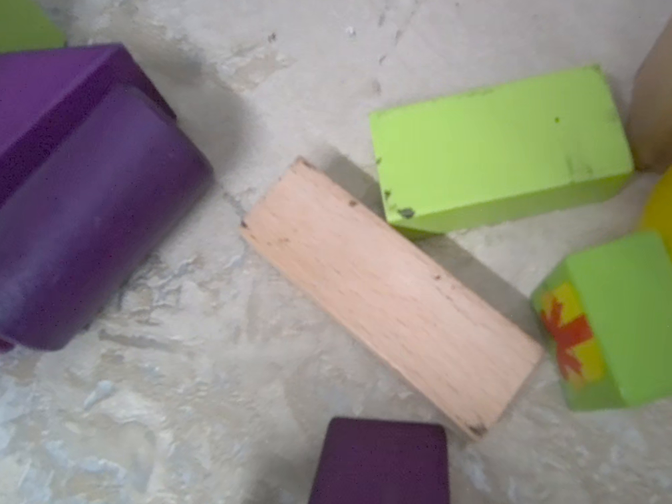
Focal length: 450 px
To swap the light green bar @ 496,149 and the purple cylinder @ 72,218, which way should someone at the camera slide the purple cylinder @ 72,218, right or left? -> Right
Seen from in front of a backlit sign showing this photo, does the plain wooden bar @ 390,293 appear to the left or right of the purple cylinder @ 72,218? -> Right
If you tore the picture into two strips with a vertical tear separating the purple wedge-like block @ 30,107 from the light green bar @ 496,149, which strip would the purple wedge-like block @ 30,107 be on, the left or right strip? -> Left
With pixel rows counted downward from the top edge, which has the larger row number, the purple wedge-like block @ 30,107 or the purple cylinder @ 72,218? -> The purple cylinder
